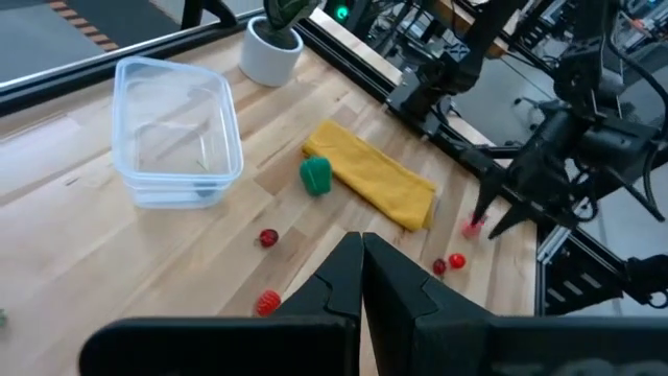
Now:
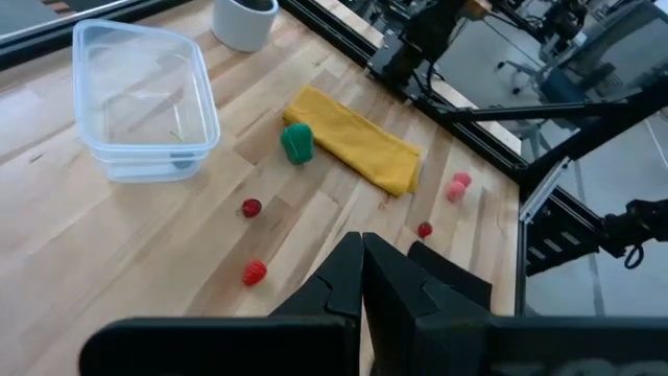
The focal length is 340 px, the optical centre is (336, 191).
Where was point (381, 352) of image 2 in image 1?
on the gripper
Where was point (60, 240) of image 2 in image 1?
[85, 262]
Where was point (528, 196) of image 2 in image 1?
[546, 236]
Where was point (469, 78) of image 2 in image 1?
[485, 114]
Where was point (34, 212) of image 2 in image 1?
[65, 234]
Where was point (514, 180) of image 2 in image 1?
[531, 218]
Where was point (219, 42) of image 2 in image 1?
[246, 77]
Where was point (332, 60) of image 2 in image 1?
[352, 95]
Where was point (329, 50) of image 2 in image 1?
[349, 86]
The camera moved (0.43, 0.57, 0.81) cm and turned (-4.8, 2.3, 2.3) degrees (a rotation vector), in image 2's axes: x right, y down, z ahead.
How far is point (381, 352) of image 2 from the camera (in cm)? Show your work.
Match in image 1: it moves with the camera, so can't triangulate
Estimated depth ≈ 8.0 cm
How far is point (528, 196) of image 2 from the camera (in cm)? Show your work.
Match in image 1: (546, 236)
Lens distortion: small
Without the rotation = (546, 236) rotated by (4.8, -2.3, -2.3) degrees = (527, 199)
Parallax in y = 199 - 196 = 3 px, too small to triangulate
Estimated depth ≈ 71.3 cm
